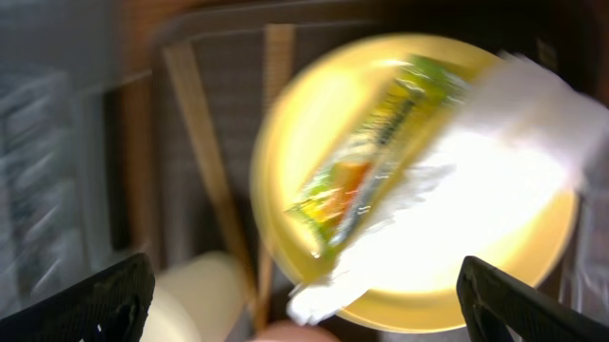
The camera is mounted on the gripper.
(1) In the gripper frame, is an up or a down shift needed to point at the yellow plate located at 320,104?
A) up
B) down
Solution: A)
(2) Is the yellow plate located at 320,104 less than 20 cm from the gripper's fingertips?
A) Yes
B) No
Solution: A)
